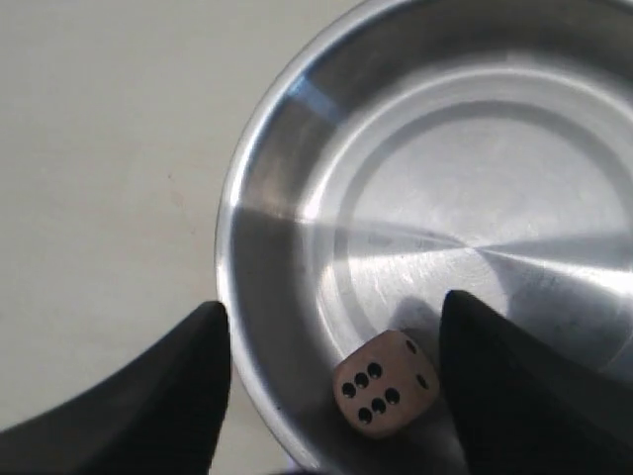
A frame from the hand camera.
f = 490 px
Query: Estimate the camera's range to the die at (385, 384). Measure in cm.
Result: About 16.5 centimeters from the camera.
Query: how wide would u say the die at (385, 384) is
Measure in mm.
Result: Approximately 36 millimeters.
